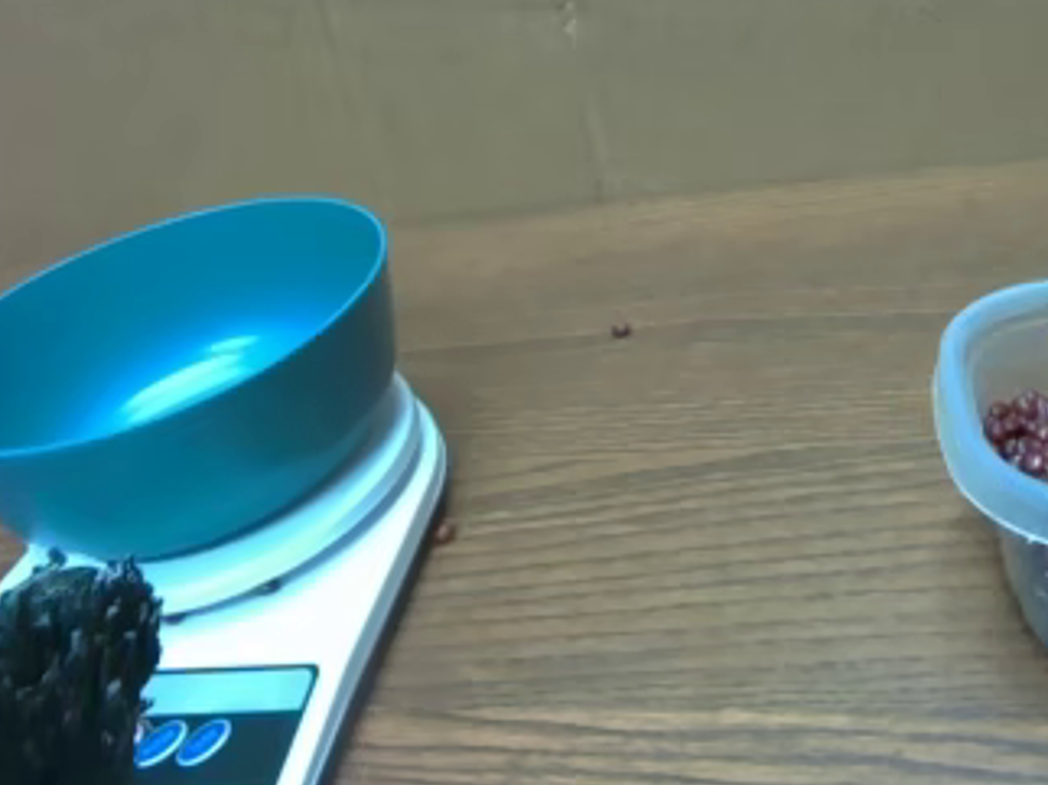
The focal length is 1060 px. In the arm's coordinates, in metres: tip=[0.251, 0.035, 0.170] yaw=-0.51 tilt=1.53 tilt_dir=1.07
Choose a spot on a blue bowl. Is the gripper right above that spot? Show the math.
Blue bowl: at (128, 389)
Spot straight below the gripper: below the picture
Error right in the picture ≈ -0.253 m
Error up in the picture ≈ 0.287 m
Picture right, in the arm's axes = (cos(yaw), sin(yaw)) = (cos(-0.51), sin(-0.51)) = (0.873, -0.488)
Picture up, in the arm's axes = (-sin(yaw), cos(yaw)) = (0.488, 0.873)
Move = error right × picture right + error up × picture up = -0.253 × (0.873, -0.488) + 0.287 × (0.488, 0.873) = (-0.081, 0.374) m
Target = tip + move = (0.251, 0.035) + (-0.081, 0.374) = (0.170, 0.409) m
Length of the move = √((-0.081)² + 0.374²) = 0.383 m
Lined up (within 0.02 m)? 0.383 ≥ 0.02, so no
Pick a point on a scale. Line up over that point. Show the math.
Scale: at (278, 600)
Spot straight below the gripper: below the picture
Error right in the picture ≈ -0.160 m
Error up in the picture ≈ 0.182 m
Picture right, in the arm's axes = (cos(yaw), sin(yaw)) = (cos(-0.51), sin(-0.51)) = (0.873, -0.488)
Picture up, in the arm's axes = (-sin(yaw), cos(yaw)) = (0.488, 0.873)
Move = error right × picture right + error up × picture up = -0.160 × (0.873, -0.488) + 0.182 × (0.488, 0.873) = (-0.051, 0.237) m
Target = tip + move = (0.251, 0.035) + (-0.051, 0.237) = (0.200, 0.272) m
Length of the move = √((-0.051)² + 0.237²) = 0.242 m
Lined up before moving (within 0.02 m)? 0.242 ≥ 0.02, so no
